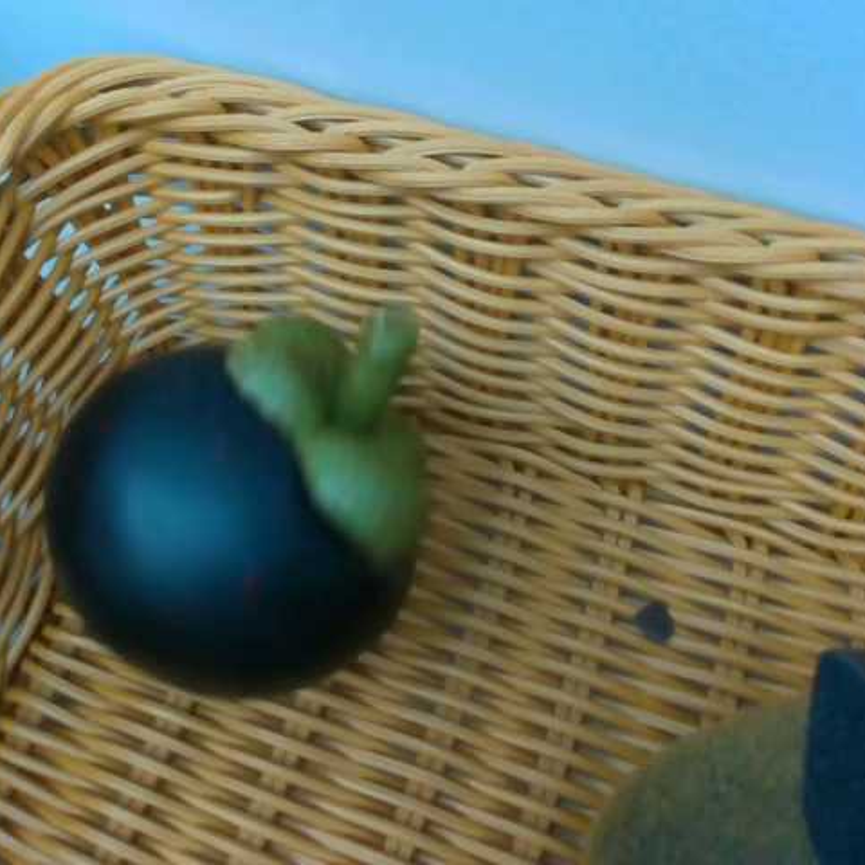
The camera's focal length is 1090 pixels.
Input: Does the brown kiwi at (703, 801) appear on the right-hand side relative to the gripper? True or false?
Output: true
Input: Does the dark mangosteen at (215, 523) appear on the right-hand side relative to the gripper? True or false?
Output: false
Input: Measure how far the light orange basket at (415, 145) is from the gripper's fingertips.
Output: The light orange basket at (415, 145) lies roughly 4.1 inches from the fingertips.
